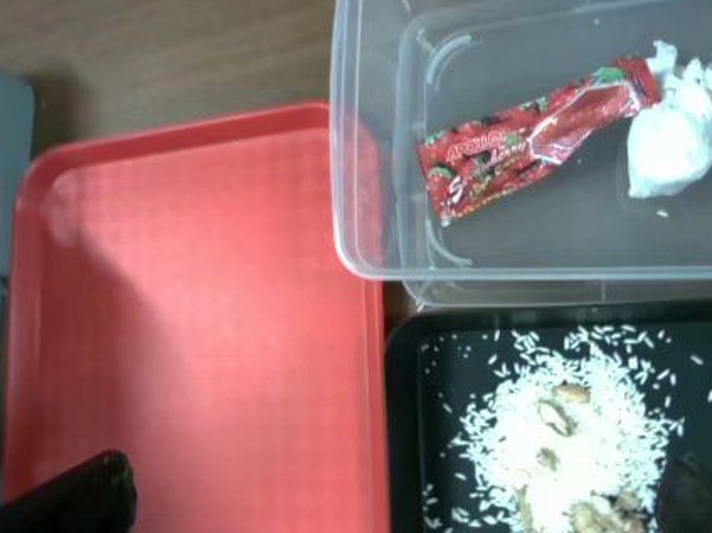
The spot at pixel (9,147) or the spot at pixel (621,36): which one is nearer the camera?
The spot at pixel (621,36)
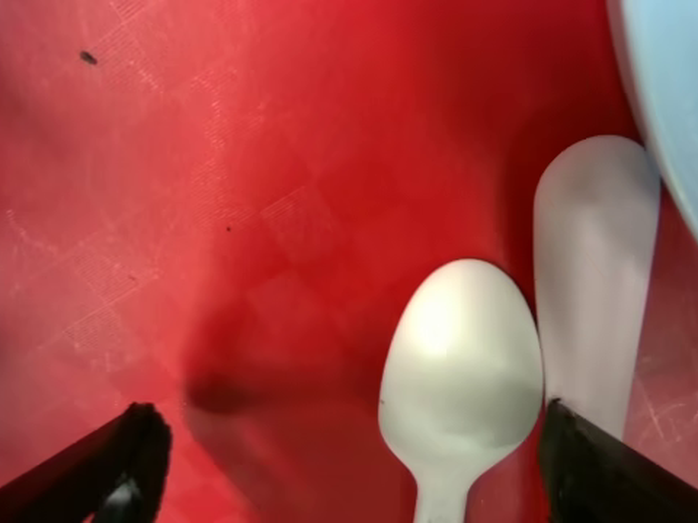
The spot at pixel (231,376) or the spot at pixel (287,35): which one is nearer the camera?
The spot at pixel (287,35)
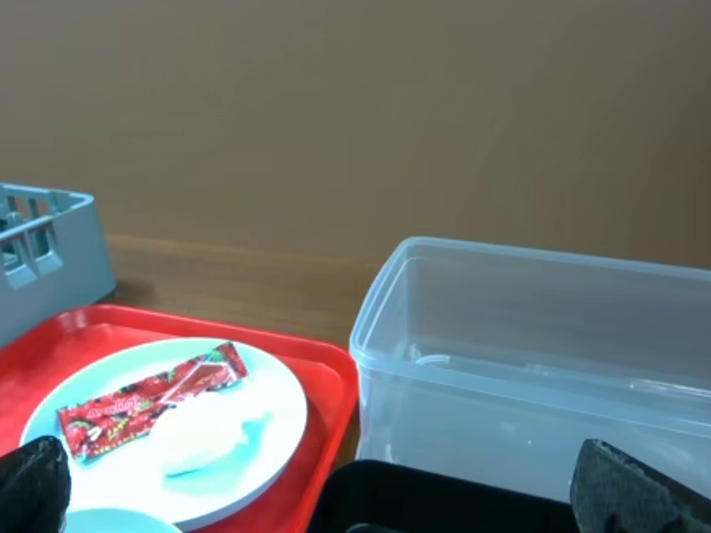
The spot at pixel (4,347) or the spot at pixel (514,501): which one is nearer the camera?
The spot at pixel (514,501)
